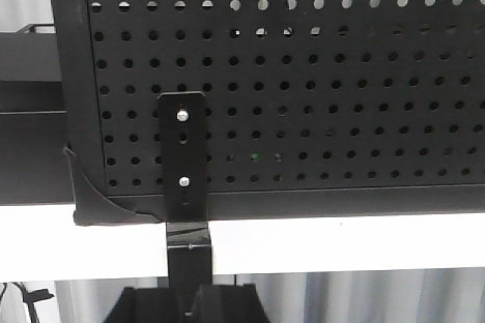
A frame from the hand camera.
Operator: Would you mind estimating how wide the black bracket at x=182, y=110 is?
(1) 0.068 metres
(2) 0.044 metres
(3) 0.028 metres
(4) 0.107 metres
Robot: 3
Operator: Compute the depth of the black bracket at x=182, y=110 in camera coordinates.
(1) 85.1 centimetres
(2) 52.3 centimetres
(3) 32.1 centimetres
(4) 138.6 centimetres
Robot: 3
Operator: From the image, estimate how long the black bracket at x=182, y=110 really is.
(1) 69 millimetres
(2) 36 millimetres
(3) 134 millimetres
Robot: 3
